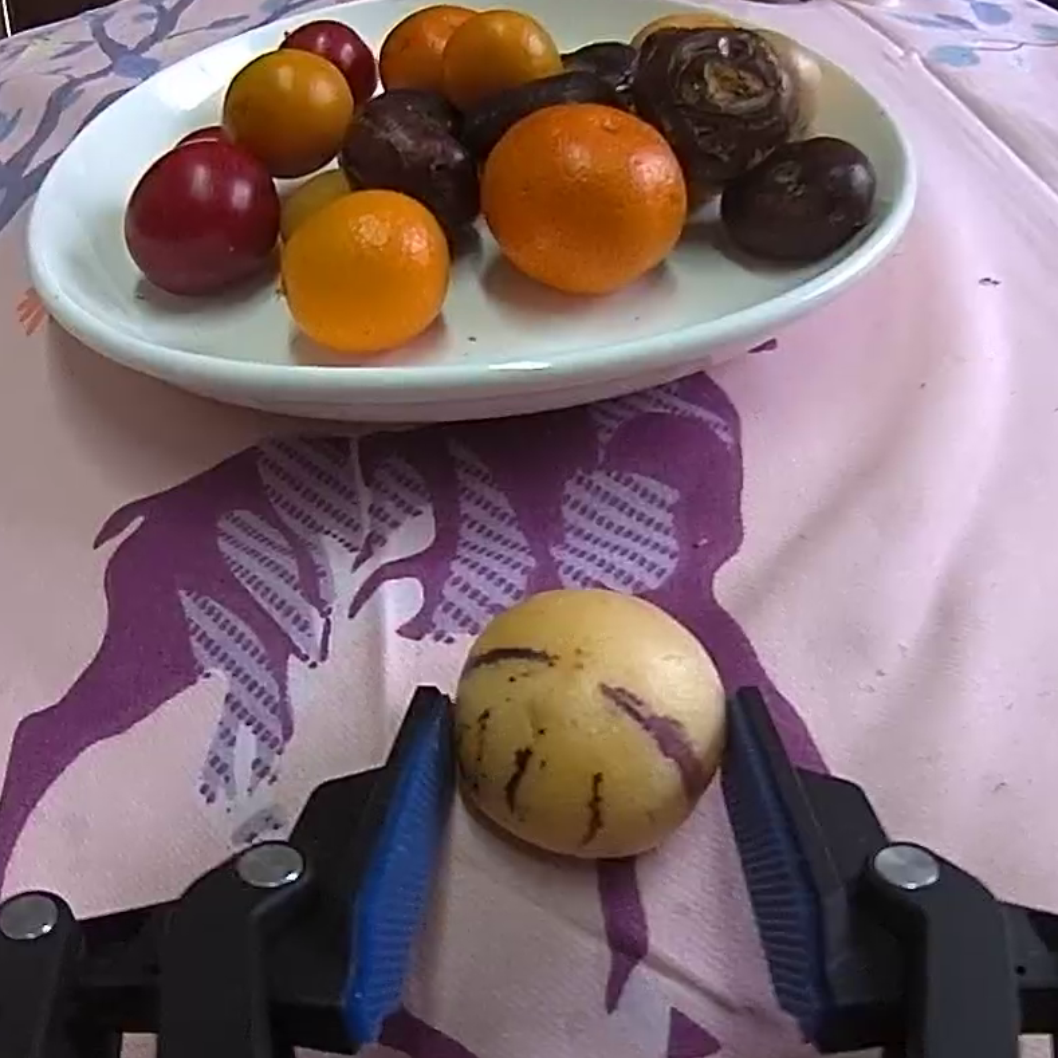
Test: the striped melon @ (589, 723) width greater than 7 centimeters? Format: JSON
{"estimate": false}

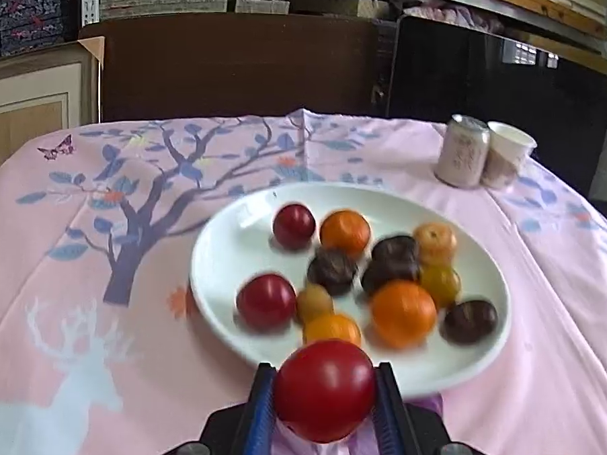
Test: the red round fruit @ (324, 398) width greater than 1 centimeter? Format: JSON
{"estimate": true}

